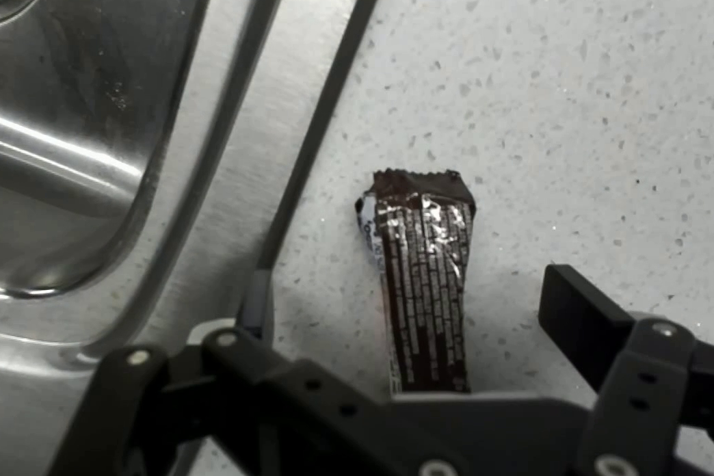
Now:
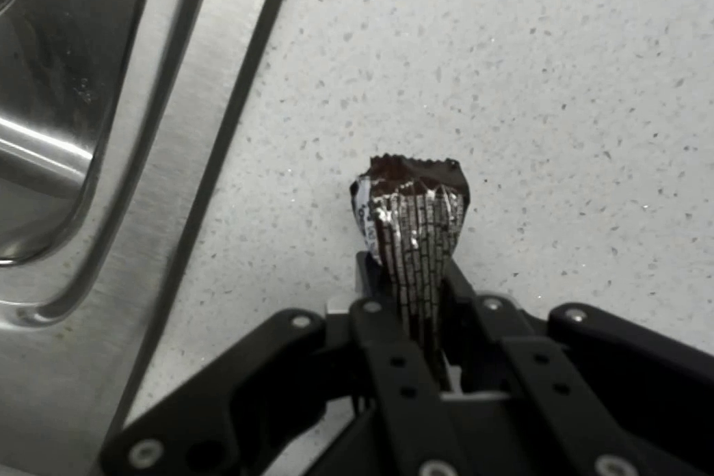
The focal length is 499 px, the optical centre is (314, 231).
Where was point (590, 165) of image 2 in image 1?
out of view
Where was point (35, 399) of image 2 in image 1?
hidden
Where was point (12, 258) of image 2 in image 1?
[53, 287]
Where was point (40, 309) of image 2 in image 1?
[83, 350]
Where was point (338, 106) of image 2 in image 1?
[456, 92]
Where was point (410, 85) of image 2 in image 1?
[547, 64]
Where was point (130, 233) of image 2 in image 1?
[195, 255]
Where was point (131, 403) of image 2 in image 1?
[190, 463]
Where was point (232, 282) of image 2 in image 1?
[319, 312]
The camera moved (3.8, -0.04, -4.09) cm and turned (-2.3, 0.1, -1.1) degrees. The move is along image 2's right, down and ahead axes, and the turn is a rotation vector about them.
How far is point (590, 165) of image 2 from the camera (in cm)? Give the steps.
In image 1: out of view, so can't triangulate
Depth by eye: about 20.9 cm
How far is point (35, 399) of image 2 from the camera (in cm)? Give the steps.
In image 1: hidden, so can't triangulate
Depth by eye: about 24.2 cm
